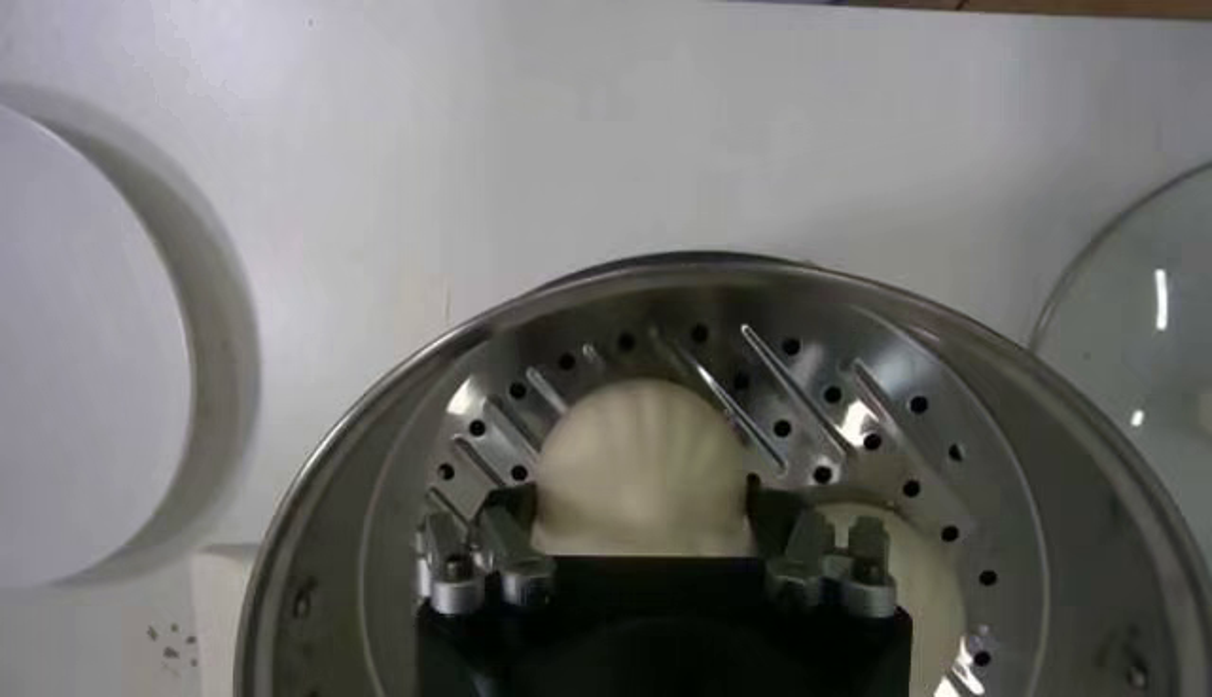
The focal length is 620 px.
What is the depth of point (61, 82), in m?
0.38
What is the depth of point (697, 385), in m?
0.24
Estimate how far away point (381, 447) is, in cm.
22.2
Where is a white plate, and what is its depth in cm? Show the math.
Position in the image: (95, 345)
Opposite edges: (96, 169), (96, 563)
Size in pixels = 563 - 169 = 394 px
True size: about 26.8 cm
Depth = focal length * true size / size in pixels = 620 * 26.8 / 394 = 42.2 cm
